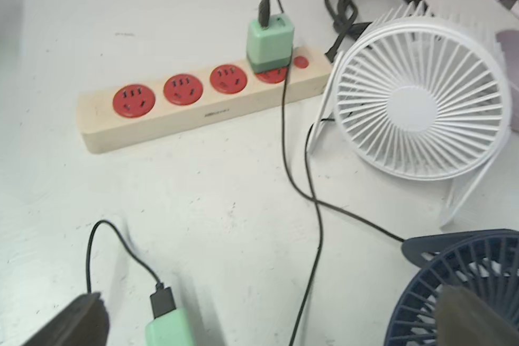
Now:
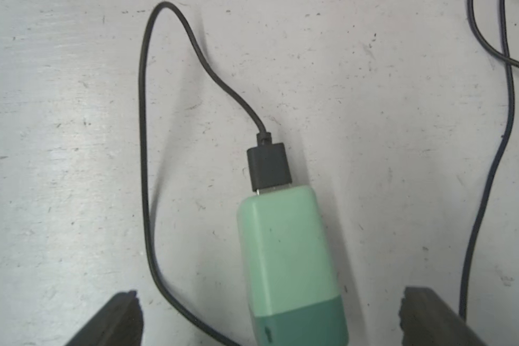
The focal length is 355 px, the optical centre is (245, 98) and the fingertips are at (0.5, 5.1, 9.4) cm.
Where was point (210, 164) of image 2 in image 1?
[136, 313]
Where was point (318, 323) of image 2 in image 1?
out of view
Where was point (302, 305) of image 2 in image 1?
out of view
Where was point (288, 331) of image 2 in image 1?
out of view
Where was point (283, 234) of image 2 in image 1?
[168, 338]
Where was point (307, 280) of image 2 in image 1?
out of view
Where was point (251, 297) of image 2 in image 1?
out of view
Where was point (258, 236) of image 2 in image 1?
[154, 343]
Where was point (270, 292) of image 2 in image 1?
out of view
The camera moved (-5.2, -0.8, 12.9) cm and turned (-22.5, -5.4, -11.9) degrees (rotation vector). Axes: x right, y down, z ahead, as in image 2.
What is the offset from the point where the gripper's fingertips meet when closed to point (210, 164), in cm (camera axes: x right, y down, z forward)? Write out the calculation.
In image 1: (136, 313)
Lens distortion: small
Without the rotation = (136, 313) rotated by (22.5, 5.4, 11.9) degrees = (161, 131)
Parallax in x = 161 - 210 = -49 px
Pixels from centre = 161 - 245 = -84 px
Depth = (focal length * move right - pixels from centre * move ahead) / parallax = (355 * (-5.2) - (-84) * 12.9) / (-49) = (-1846 - (-1083.6)) / (-49) = -762.4 / (-49) = 15.6 cm
Right of the camera ~ -1.5 cm
Down from the camera ~ 2.7 cm
From the fingertips = (right, down, depth) - fingertips = (-1.5, 2.7, 15.6) - (0.5, 5.1, 9.4) = (-2.0, -2.4, 6.2) cm
Would closing now pinch that exact spot? no
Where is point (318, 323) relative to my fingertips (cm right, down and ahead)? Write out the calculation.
In image 1: out of view, so can't triangulate
Depth by eye ~ 10.8 cm
Right of the camera ~ 2.2 cm
Down from the camera ~ 6.4 cm
From the fingertips = (right, down, depth) - fingertips = (2.2, 6.4, 10.8) - (0.5, 5.1, 9.4) = (1.7, 1.3, 1.4) cm
Would closing now pinch that exact spot? maybe
